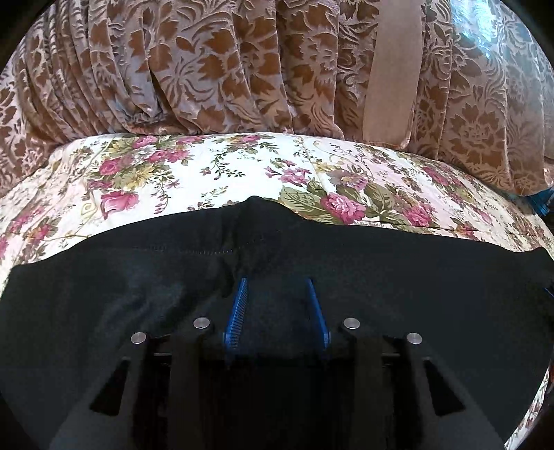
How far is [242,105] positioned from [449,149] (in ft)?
1.819

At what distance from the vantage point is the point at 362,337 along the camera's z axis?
0.063 meters

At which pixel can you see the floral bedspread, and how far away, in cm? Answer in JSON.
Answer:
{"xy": [215, 166], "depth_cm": 25.6}

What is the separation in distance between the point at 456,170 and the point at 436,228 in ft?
1.361

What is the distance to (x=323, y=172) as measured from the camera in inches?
10.73

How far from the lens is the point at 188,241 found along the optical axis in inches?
4.68

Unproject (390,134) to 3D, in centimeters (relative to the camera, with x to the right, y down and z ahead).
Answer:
(24.4, -21.0, 37.9)

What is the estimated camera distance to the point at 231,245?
0.122m

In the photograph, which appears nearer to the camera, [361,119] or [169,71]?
[169,71]

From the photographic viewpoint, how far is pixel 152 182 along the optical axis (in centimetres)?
22.9

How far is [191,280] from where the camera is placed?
0.344 feet

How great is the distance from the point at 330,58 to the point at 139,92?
1.150 feet

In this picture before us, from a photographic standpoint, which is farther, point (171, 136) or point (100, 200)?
point (171, 136)

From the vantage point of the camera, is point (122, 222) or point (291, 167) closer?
point (122, 222)

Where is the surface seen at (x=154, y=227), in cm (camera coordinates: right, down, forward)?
(-7.8, -0.3, 12.0)

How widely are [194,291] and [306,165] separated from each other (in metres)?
0.233

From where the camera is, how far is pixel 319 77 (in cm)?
30.1

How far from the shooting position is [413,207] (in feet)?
0.772
